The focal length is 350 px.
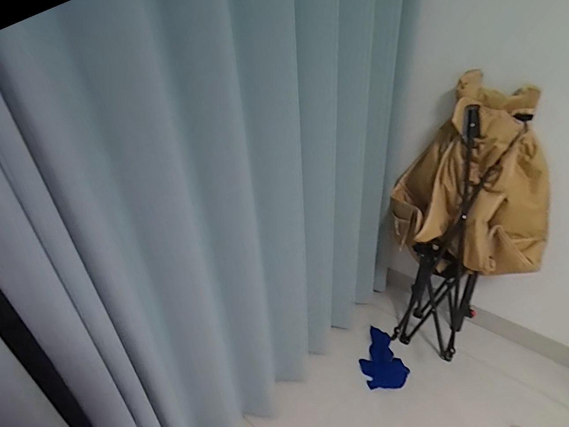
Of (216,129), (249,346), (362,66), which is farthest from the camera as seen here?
(249,346)

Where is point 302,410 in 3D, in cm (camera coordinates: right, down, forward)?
(6.6, 71.1, 127.0)

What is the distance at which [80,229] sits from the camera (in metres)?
0.769

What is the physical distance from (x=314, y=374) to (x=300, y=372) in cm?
5.8

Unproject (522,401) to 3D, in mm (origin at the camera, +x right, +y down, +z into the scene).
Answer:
(831, 657, 1233)

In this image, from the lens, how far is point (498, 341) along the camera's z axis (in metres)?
1.350

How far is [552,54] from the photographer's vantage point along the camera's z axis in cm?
123.7

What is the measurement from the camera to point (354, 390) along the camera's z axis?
51.82 inches

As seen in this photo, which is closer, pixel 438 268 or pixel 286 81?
pixel 286 81

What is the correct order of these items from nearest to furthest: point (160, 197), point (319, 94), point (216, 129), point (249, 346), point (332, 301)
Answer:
point (216, 129) < point (160, 197) < point (319, 94) < point (249, 346) < point (332, 301)

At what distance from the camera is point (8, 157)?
0.438 meters

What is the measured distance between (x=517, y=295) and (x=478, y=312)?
30.0cm

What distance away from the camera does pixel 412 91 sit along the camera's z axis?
48.82 inches

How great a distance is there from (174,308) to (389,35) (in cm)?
104.2

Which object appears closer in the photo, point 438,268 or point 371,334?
point 438,268

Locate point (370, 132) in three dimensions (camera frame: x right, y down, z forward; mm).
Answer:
(290, -275, 1193)

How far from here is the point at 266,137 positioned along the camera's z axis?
2.624 feet

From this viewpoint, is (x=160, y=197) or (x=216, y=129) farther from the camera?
(x=160, y=197)

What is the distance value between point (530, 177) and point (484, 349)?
68.7 centimetres

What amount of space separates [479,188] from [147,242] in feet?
3.314

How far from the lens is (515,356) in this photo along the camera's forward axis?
1.312 meters

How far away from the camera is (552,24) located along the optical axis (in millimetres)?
1188

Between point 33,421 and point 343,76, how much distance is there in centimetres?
102.6
